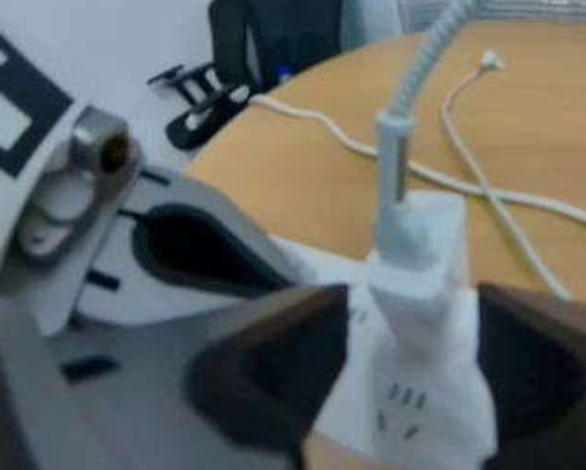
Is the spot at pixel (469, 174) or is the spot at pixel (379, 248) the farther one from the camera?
The spot at pixel (469, 174).

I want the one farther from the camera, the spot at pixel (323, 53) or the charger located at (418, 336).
The spot at pixel (323, 53).

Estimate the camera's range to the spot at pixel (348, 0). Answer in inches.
33.2 inches.

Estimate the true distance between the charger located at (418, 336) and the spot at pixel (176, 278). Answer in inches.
4.0 inches.

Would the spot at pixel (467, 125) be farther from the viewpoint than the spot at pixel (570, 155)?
Yes.

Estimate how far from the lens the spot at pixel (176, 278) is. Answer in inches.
5.2 inches.

